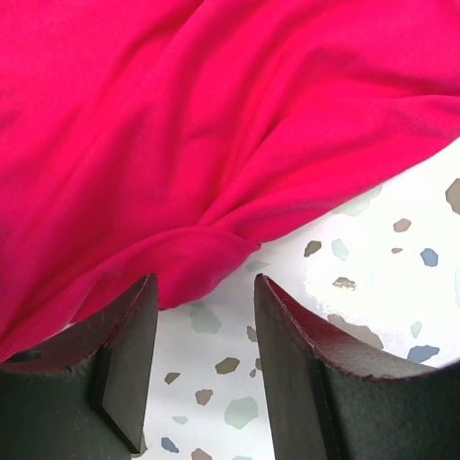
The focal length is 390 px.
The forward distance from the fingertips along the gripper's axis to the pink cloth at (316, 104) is 7.6cm.
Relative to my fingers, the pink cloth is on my right.
